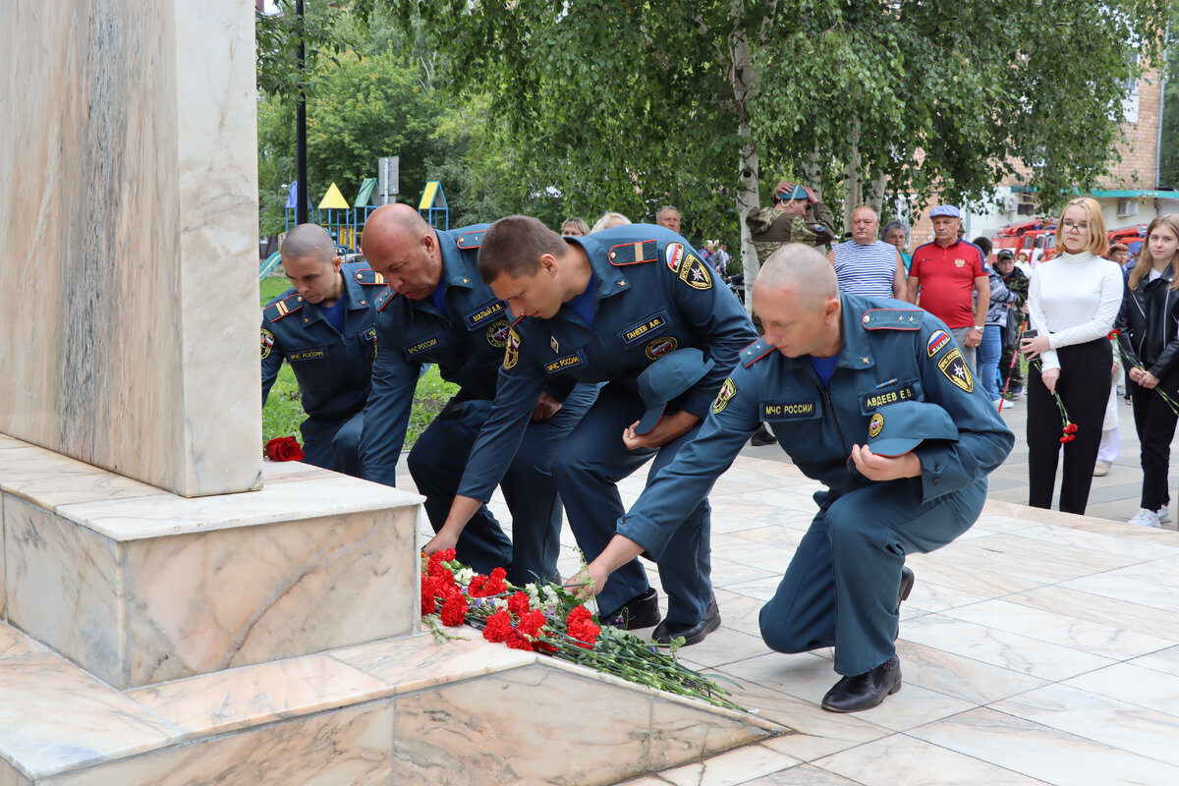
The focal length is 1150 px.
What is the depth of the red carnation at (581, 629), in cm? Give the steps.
Edges: (567, 615), (595, 641)
True size ≈ 10.5 cm
Size in pixels = √((595 - 567)² + (641 - 615)²) = 38 px
Depth = focal length · true size / size in pixels = 1150 · 10.5 / 38 = 317.8 cm
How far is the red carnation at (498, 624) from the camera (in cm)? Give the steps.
Edges: (499, 609), (499, 643)
True size ≈ 8.8 cm
Size in pixels = 643 - 609 = 34 px
Depth = focal length · true size / size in pixels = 1150 · 8.8 / 34 = 297.6 cm
